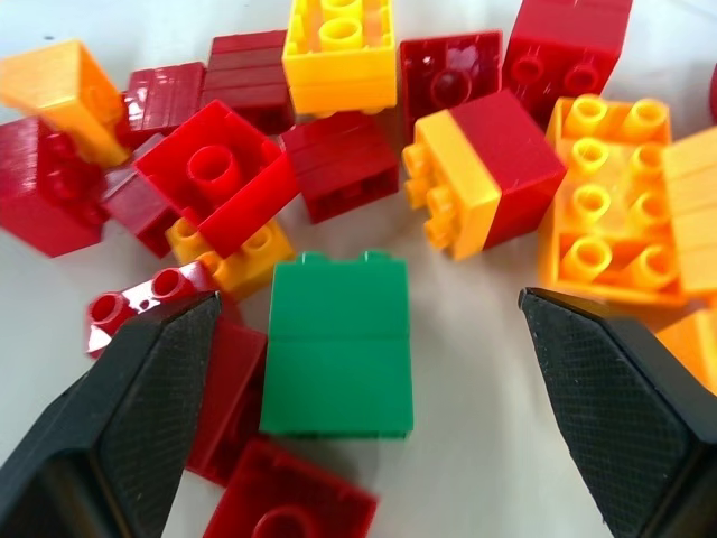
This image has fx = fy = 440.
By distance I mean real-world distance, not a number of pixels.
the spot at pixel [203, 304] ↔ the spot at pixel [454, 150] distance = 72 millimeters.
proximity winner the spot at pixel [705, 224] vs the spot at pixel [170, 488] = The spot at pixel [170, 488].
the spot at pixel [454, 150] depth from viewpoint = 114 millimeters.
lens-to-spot at pixel [203, 304] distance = 88 millimeters.
the spot at pixel [182, 184] depth value = 120 millimeters.
the spot at pixel [159, 225] depth estimate = 129 millimeters.
